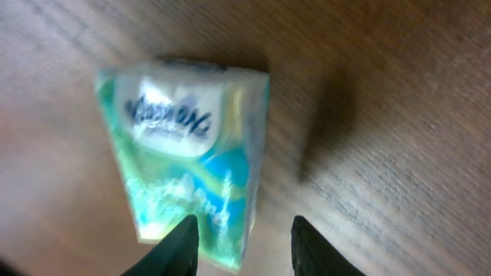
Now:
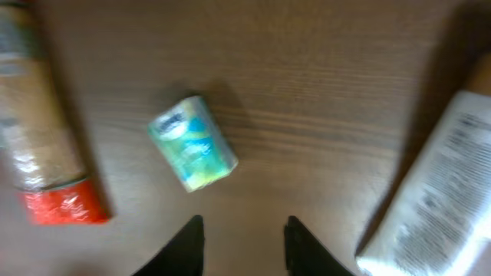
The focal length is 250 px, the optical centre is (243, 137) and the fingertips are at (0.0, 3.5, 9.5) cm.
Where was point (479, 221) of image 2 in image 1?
out of view
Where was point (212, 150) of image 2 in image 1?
[233, 227]
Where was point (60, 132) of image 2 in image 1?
out of view
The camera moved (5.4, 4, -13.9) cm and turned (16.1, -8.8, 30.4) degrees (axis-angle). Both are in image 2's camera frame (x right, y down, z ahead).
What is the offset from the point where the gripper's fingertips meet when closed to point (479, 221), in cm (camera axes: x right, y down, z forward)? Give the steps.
Same point in image 1: out of view, so can't triangulate
Depth ≈ 16.3 cm
Right of the camera ≈ 15.6 cm
Down from the camera ≈ 5.6 cm
Offset = (right, down, depth) − fingertips = (15.6, 5.6, 16.3) − (0.0, 3.5, 9.5) = (15.6, 2.1, 6.8) cm
If I closed now, would that point be between the fingertips? no
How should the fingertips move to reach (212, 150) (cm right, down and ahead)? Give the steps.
Same point in image 1: (233, 227)
Lens distortion: small
Without the rotation = (233, 227) rotated by (-16.1, 8.8, -30.4) degrees = (348, 297)
Disparity in y = 297 − 150 = 147 px
Pixels from centre = 297 − 137 = 160 px
Depth = (focal length × move down − pixels from centre × move ahead) / disparity = (250 × 4 − 160 × (-13.9)) / 147 = (1000 − (-2224)) / 147 = 3224 / 147 = 21.9 cm
Right of the camera = (x − centre x) × depth / focal length = (212 − 243) × 21.9 / 250 = -2.7 cm
Down from the camera = (y − centre y) × depth / focal length = (150 − 137) × 21.9 / 250 = 1.1 cm
Offset = (right, down, depth) − fingertips = (-2.7, 1.1, 21.9) − (0.0, 3.5, 9.5) = (-2.7, -2.4, 12.4) cm
If I closed now, would that point be between the fingertips? no
